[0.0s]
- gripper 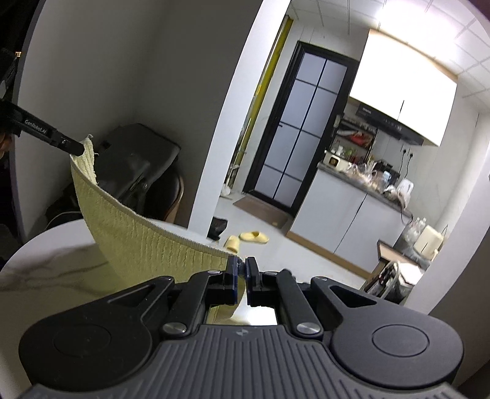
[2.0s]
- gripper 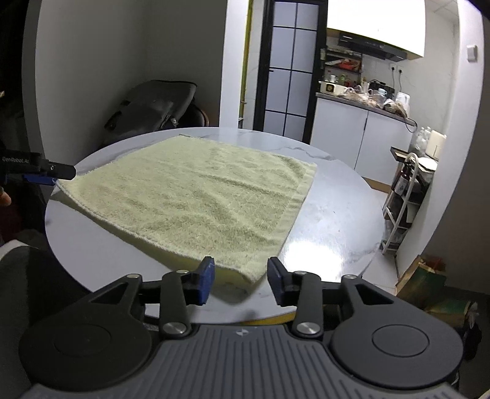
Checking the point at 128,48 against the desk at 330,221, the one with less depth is the desk at 330,221.
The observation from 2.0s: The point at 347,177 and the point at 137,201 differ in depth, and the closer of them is the point at 137,201.
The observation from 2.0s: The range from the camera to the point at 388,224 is 4 feet.
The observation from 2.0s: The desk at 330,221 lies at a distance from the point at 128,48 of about 4 feet.
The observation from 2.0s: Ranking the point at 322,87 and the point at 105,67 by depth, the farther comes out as the point at 322,87.
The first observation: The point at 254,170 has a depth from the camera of 9 feet.
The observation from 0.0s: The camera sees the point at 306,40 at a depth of 6 feet.
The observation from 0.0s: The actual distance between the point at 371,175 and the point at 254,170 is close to 4 feet.
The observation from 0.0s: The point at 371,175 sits 6 feet from the camera.
